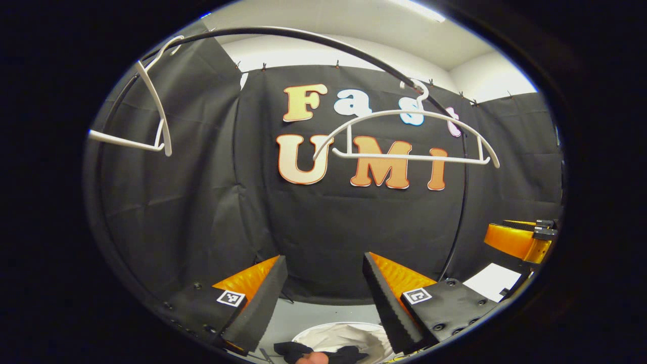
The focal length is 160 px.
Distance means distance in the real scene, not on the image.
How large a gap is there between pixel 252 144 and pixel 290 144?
0.250 meters

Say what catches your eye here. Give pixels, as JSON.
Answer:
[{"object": "white hamper", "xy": [366, 336]}, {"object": "dark clothes", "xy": [290, 350]}, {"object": "black rail", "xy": [323, 41]}]

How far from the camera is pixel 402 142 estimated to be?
2.780 ft

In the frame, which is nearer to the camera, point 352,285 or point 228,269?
point 228,269

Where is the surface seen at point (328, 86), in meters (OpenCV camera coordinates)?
(0.039, -0.663, 0.811)

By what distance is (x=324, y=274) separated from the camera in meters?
0.894

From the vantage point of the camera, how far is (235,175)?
896mm

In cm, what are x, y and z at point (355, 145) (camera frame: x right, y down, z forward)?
(17.7, -23.6, 84.0)

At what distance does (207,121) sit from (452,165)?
4.529 feet

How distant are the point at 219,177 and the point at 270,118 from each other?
48.9 cm

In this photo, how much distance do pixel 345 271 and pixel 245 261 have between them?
2.122 ft

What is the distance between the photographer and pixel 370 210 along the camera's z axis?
86.0 cm

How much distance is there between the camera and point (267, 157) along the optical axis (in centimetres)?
88.3

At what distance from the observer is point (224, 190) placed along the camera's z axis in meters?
0.817

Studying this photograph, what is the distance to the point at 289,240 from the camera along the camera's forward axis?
2.952 ft

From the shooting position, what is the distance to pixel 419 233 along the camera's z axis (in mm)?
765
